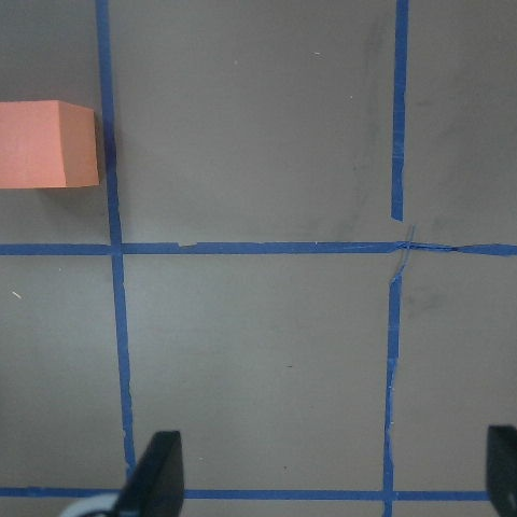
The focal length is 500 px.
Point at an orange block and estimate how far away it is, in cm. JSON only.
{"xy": [39, 143], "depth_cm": 37.0}
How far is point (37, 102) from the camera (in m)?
0.365
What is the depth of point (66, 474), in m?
0.484
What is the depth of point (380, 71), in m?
0.413
